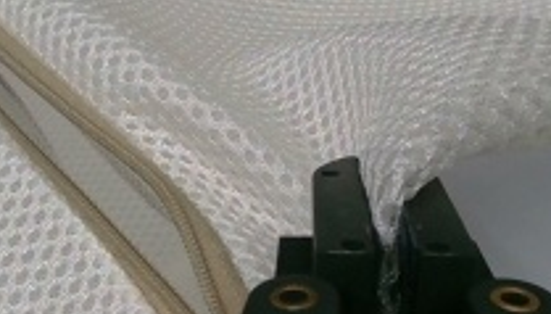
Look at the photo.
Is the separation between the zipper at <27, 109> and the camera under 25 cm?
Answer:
yes
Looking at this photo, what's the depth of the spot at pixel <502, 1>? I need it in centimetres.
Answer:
20 cm from the camera.
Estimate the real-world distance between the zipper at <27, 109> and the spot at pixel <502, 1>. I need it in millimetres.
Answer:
The distance is about 159 mm.
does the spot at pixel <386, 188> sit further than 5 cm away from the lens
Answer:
yes
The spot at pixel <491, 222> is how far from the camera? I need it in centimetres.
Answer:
Roughly 18 cm from the viewpoint.
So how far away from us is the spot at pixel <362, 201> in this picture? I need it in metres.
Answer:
0.09 m, roughly.
